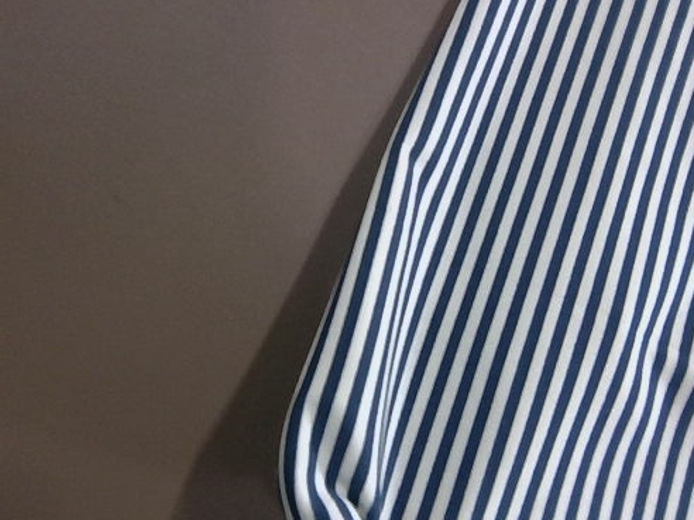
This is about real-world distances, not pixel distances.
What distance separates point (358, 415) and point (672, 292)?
9.9cm

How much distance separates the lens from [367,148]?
0.20m

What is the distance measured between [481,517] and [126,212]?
0.14 metres

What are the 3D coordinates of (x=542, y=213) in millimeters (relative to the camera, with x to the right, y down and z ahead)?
(58, -14, 198)

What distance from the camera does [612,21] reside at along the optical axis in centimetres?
20.4

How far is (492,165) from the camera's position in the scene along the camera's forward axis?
200 mm

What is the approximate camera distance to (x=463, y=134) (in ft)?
0.65

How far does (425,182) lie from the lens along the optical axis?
197 mm

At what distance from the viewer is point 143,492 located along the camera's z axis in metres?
0.19

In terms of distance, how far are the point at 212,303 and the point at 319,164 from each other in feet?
0.17

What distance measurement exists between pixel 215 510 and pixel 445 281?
0.09 m

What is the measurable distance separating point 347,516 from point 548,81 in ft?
0.46

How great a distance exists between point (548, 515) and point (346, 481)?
0.06 meters

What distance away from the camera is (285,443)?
18.6 cm

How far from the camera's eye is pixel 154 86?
19.8 centimetres

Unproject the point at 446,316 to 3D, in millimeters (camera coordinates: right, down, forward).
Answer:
(29, 17, 196)

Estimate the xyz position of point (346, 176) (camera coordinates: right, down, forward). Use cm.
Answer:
(0.0, -2.5, 19.8)

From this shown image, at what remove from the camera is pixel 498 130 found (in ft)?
0.66
